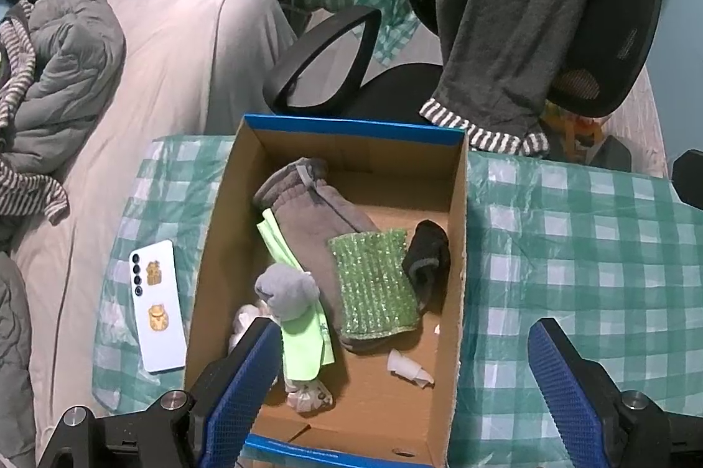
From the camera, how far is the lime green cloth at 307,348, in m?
0.338 m
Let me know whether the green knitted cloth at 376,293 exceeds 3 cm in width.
Yes
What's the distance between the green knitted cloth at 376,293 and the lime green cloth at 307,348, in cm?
8.7 cm
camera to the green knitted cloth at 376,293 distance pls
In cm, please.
36.6 cm
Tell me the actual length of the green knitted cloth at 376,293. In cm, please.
10.5 cm
